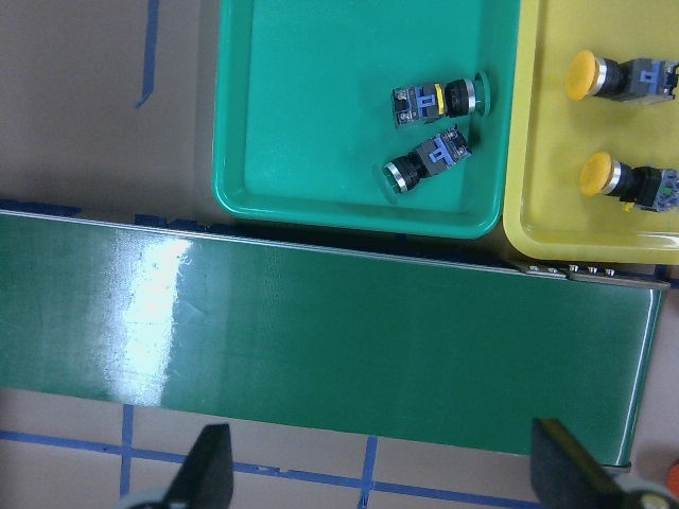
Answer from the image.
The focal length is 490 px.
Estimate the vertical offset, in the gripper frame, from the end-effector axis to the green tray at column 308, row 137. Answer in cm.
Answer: up 13.1cm
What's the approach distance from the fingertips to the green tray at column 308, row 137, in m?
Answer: ~0.298m
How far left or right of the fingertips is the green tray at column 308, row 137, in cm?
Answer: left 4.3cm
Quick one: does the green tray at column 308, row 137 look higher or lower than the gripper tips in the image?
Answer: higher
